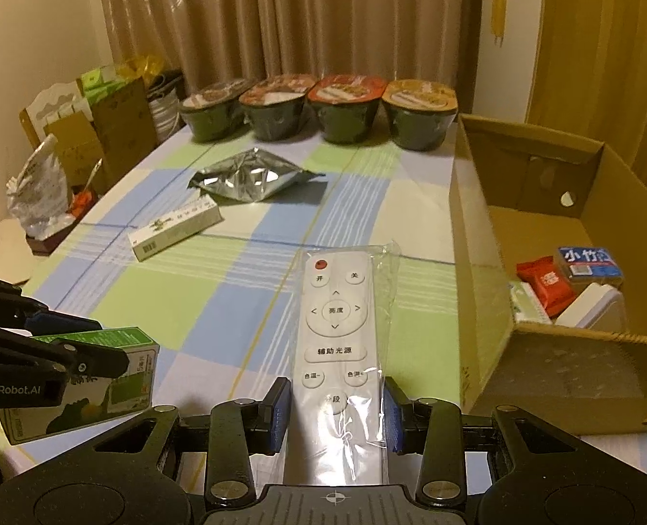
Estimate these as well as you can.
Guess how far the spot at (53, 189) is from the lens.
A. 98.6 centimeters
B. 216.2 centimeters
A
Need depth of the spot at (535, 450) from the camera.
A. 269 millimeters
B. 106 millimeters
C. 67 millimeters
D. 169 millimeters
C
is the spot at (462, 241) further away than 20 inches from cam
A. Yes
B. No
B
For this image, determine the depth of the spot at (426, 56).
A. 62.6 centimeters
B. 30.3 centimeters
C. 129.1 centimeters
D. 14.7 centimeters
C
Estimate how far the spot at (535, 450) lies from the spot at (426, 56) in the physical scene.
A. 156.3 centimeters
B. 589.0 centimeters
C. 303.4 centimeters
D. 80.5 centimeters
A
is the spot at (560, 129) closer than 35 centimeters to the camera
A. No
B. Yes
A
